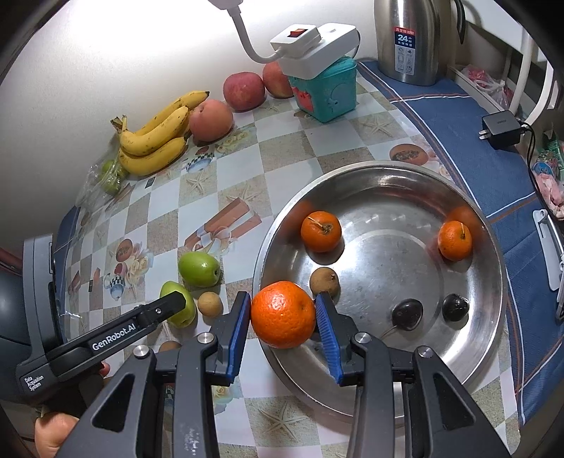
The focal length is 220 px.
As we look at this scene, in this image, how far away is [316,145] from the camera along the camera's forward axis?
10.03 inches

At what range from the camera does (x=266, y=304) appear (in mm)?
111

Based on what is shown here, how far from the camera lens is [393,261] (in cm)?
18.4

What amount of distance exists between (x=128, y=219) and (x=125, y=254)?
6.9 cm

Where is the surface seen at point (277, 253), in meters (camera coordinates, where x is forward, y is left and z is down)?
(0.192, 0.004, 0.010)

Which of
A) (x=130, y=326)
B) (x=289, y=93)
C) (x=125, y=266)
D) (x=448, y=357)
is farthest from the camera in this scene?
(x=289, y=93)

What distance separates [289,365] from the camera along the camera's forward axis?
15.3cm

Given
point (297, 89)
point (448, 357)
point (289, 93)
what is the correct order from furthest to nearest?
point (289, 93), point (297, 89), point (448, 357)

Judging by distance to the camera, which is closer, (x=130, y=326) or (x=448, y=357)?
(x=130, y=326)

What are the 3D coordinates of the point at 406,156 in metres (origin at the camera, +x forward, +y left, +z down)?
(0.215, -0.153, -0.104)

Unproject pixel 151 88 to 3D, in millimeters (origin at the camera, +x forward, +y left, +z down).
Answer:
(301, 268, -319)

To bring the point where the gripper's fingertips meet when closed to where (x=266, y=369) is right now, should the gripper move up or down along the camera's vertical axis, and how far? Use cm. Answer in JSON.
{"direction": "down", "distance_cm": 8.4}

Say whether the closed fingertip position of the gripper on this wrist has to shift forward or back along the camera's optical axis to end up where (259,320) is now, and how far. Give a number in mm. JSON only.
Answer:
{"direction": "back", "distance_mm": 19}

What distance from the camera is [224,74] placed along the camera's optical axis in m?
0.319

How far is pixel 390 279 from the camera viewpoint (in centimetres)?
17.9

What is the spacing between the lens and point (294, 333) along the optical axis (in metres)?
0.108

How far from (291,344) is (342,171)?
0.519 feet

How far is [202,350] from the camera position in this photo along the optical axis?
0.069 metres

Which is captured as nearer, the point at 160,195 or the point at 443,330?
the point at 443,330

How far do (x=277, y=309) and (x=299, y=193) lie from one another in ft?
0.398

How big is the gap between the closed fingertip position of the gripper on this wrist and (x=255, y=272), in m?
0.059

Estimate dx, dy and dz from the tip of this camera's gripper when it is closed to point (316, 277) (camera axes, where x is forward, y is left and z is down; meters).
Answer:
(0.048, -0.028, -0.007)

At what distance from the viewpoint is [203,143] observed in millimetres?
328

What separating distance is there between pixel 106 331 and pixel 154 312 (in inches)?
2.28

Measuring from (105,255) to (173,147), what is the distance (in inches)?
9.38

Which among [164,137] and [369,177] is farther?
[164,137]

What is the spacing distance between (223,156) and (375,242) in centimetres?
24.0
